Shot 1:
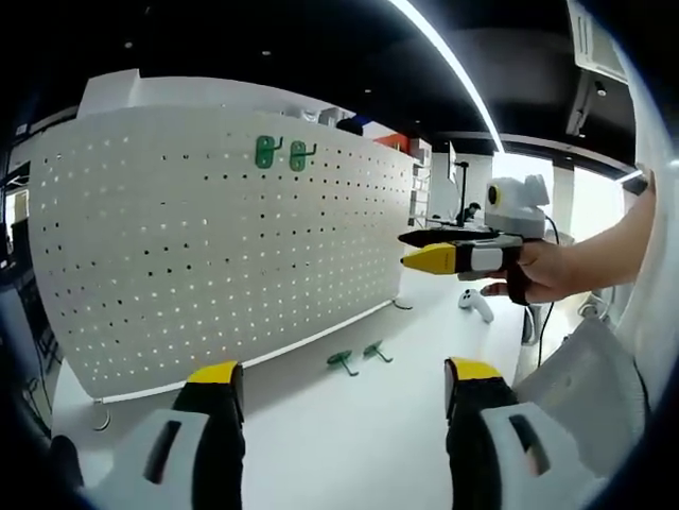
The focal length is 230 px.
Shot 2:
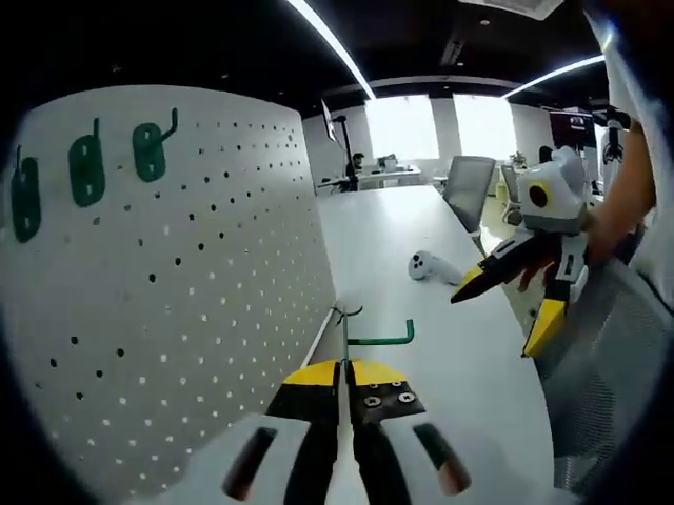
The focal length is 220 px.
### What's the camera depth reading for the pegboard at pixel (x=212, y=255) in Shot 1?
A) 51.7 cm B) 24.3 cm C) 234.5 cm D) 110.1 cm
B

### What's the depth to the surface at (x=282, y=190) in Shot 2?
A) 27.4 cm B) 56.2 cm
A

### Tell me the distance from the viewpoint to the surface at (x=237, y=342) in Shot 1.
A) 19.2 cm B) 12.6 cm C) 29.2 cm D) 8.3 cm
C

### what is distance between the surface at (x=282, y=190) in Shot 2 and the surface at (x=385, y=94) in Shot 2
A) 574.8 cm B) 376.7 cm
A

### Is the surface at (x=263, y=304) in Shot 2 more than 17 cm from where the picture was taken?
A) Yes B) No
A

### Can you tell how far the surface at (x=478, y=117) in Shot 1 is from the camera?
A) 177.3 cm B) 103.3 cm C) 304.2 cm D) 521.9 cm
C

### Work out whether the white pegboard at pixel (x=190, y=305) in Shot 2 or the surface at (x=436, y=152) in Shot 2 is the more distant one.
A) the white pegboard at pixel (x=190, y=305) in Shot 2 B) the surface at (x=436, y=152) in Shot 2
B

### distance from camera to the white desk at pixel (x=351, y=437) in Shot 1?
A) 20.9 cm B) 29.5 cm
A

